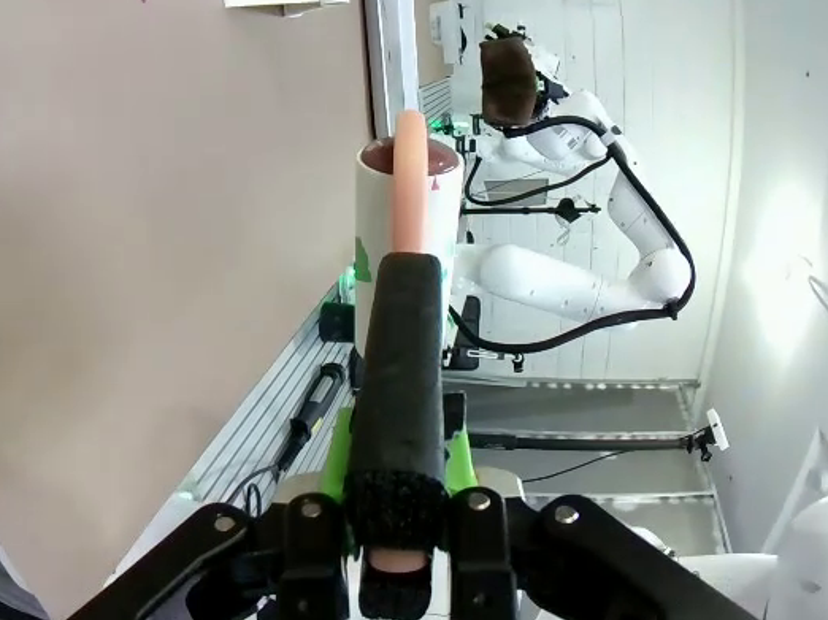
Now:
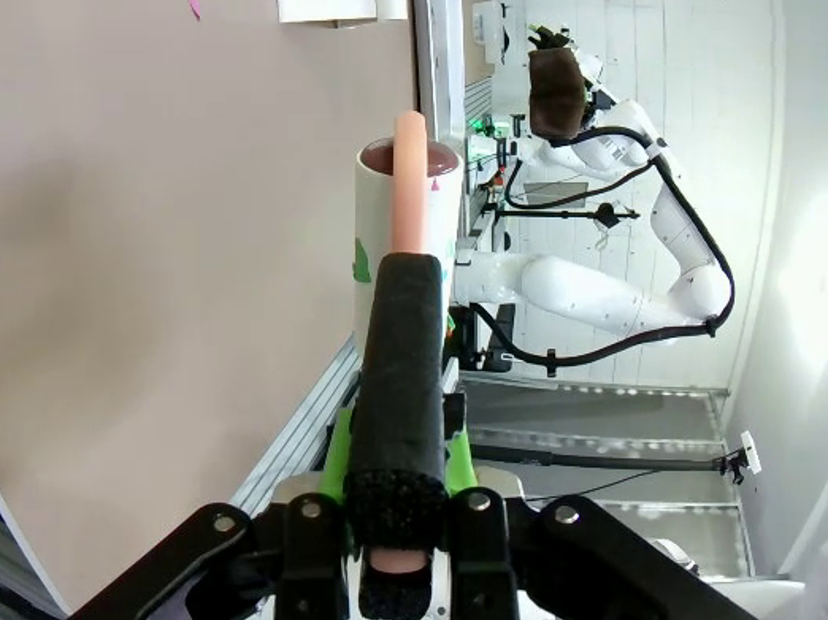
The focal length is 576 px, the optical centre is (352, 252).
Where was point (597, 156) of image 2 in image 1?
[552, 146]
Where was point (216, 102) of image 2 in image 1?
[162, 80]
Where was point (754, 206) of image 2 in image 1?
[716, 198]
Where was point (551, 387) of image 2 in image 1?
[520, 384]
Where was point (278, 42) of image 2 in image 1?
[225, 28]
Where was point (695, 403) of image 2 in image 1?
[665, 395]
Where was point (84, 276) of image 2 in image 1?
[32, 240]
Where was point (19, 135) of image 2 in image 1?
out of view
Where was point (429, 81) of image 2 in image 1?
[380, 74]
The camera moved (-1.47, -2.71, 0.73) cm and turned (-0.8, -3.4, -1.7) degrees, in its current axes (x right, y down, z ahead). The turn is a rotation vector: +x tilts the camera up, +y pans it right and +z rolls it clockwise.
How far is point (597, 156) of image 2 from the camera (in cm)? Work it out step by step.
Match in image 1: (552, 146)
Lens distortion: too large to triangulate
Depth by eye ≈ 119.0 cm
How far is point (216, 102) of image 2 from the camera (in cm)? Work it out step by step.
Match in image 1: (162, 80)
Lens distortion: too large to triangulate
Depth by eye ≈ 37.1 cm
